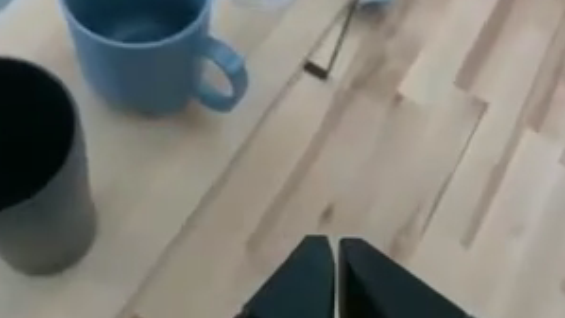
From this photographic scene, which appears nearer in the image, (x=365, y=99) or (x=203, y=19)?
(x=203, y=19)

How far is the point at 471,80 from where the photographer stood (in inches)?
25.49

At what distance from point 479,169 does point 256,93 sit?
276mm

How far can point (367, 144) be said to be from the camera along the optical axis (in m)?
0.599

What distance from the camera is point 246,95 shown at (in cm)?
43.5

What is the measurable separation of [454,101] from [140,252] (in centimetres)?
38.6

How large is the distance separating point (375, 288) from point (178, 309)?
455mm

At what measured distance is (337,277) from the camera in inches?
3.65

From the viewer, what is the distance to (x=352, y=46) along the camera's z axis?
64.6cm

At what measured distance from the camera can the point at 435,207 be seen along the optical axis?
1.905 ft

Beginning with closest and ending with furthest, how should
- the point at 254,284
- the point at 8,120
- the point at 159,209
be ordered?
the point at 8,120
the point at 159,209
the point at 254,284

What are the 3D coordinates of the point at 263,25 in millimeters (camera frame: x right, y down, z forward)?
(-14, -101, 461)

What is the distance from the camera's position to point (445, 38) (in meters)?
0.666

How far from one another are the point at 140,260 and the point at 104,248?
23 mm

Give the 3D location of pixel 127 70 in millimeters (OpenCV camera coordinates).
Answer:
(-90, -51, 354)

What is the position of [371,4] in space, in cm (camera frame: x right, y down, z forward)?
(9.7, -16.9, 67.1)

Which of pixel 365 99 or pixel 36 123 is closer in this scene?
pixel 36 123

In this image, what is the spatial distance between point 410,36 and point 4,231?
0.498 meters

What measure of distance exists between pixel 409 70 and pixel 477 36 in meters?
0.097

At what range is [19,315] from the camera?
35.8 cm

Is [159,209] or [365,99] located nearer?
[159,209]

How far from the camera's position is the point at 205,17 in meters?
0.345

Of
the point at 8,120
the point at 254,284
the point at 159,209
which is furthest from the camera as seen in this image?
the point at 254,284
